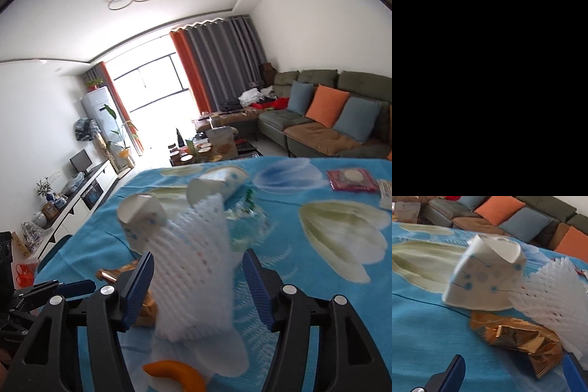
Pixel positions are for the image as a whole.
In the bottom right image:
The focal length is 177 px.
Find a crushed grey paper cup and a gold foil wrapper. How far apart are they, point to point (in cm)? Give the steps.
Crushed grey paper cup: pixel (484, 277), depth ≈ 17.1 cm
Gold foil wrapper: pixel (527, 340), depth ≈ 15.7 cm
Difference across the image ≈ 7.3 cm
Depth difference = 17.1 - 15.7 = 1.4 cm
Total distance = √(difference across the image² + depth difference²) = √(7.3² + 1.4²) = 7.4 cm
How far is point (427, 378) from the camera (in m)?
0.112
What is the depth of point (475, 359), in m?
0.144
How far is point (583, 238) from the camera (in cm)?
130.8
